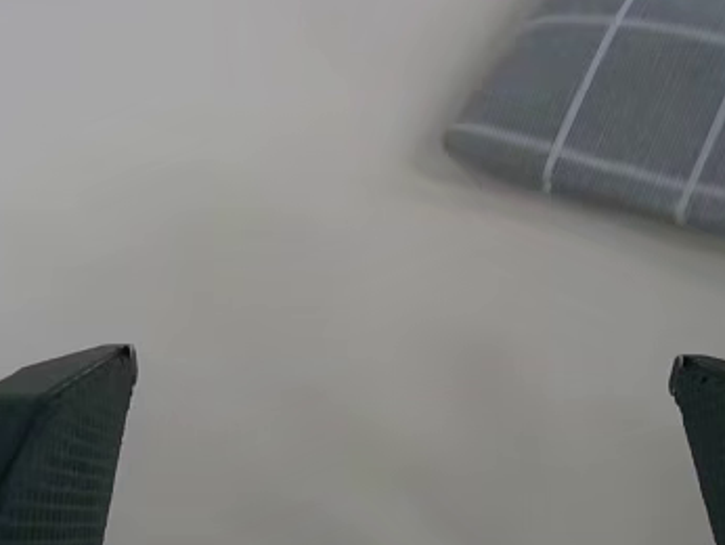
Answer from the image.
1. Find which of pixel <459, 126> and pixel <72, 424> lies farther from the camera.
pixel <459, 126>
2. please estimate depth for pixel <598, 141>
(Unit: meters) Roughly is fine.
0.23 m
3. which is deeper pixel <631, 254> or pixel <89, 510>
pixel <631, 254>
